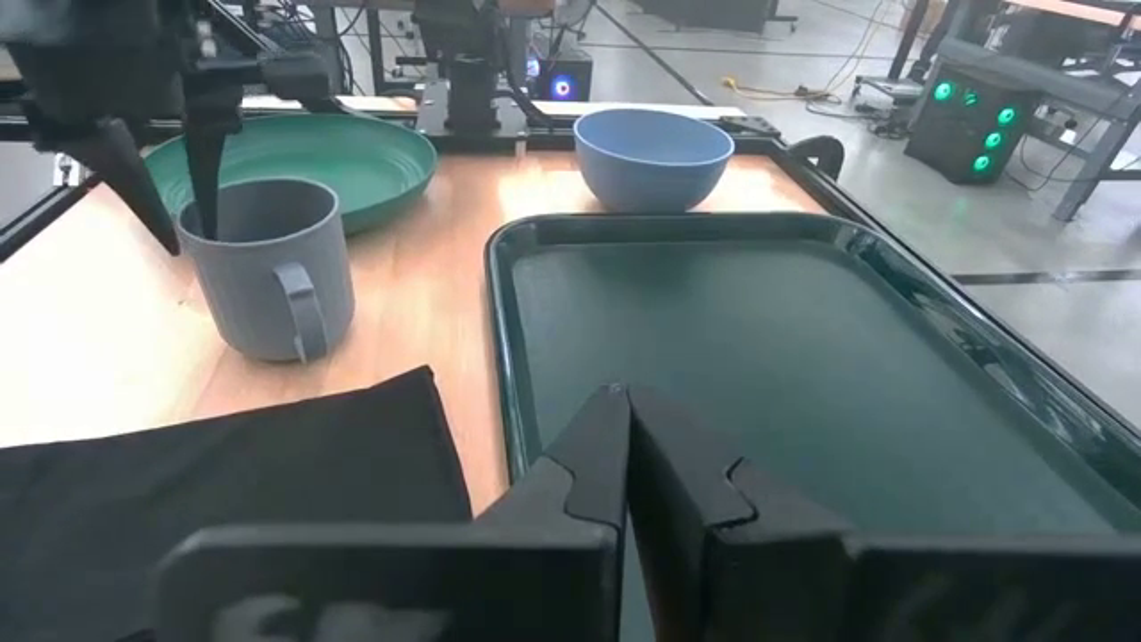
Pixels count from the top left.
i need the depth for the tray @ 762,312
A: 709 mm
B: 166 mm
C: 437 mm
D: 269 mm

C

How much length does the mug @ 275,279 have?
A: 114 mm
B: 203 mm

A

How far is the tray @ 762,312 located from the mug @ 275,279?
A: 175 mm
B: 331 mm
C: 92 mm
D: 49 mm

B

